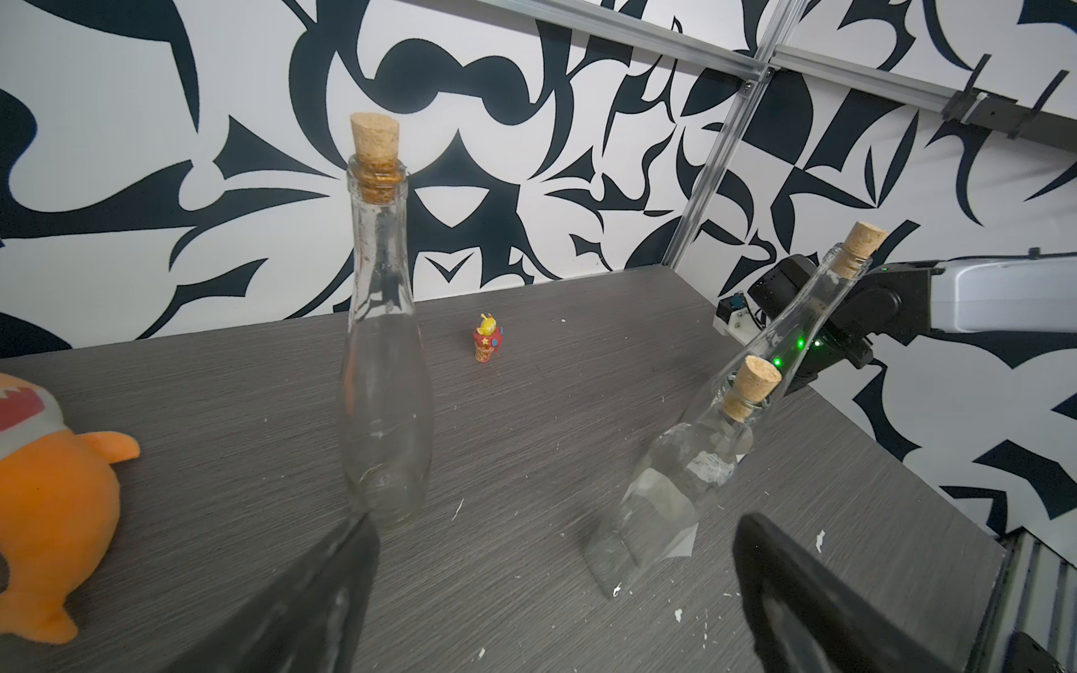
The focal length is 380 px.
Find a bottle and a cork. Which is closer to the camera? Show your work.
Bottle: at (387, 393), depth ≈ 26.4 cm
Cork: at (757, 379), depth ≈ 22.5 cm
Comparison: 22.5 < 26.4
Answer: cork
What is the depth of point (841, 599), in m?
0.07
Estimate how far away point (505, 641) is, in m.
0.32
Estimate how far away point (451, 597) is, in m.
0.34
